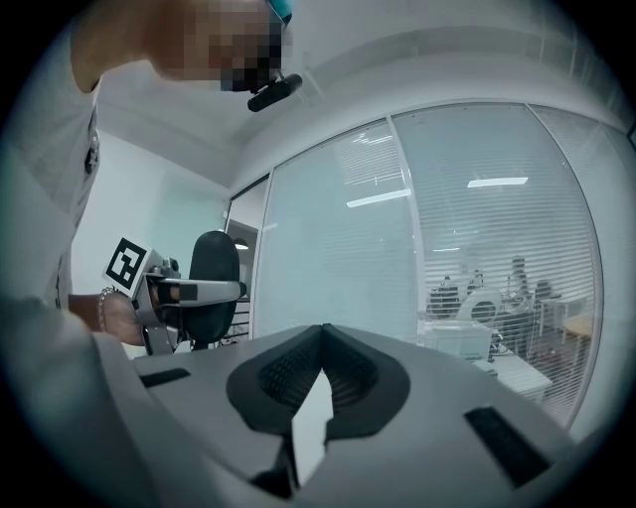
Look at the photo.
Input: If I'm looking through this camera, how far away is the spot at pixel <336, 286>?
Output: Depth: 776mm.
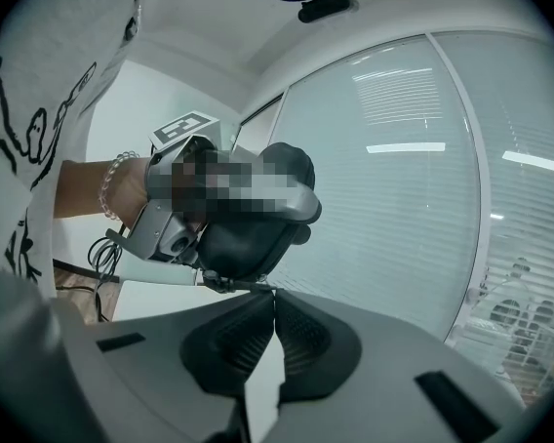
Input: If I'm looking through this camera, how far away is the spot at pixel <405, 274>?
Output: Depth: 337mm.
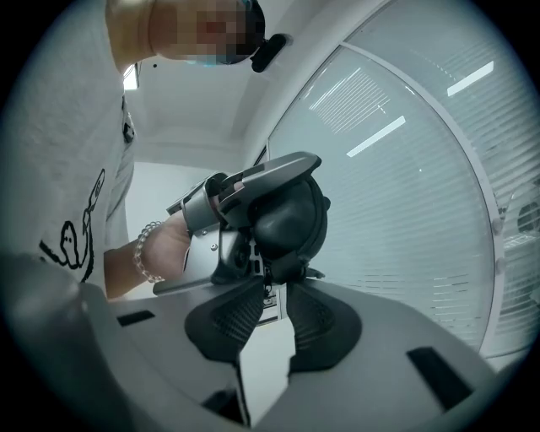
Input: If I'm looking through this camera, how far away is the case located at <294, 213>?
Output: Depth: 115mm.
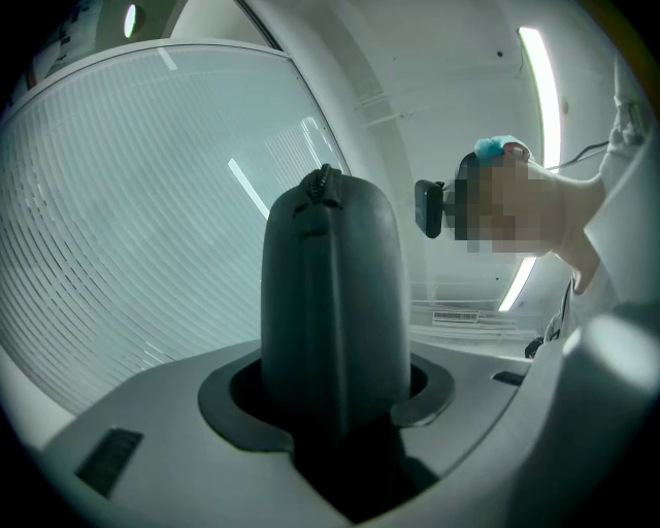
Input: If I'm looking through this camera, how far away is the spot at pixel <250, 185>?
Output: Depth: 455mm.
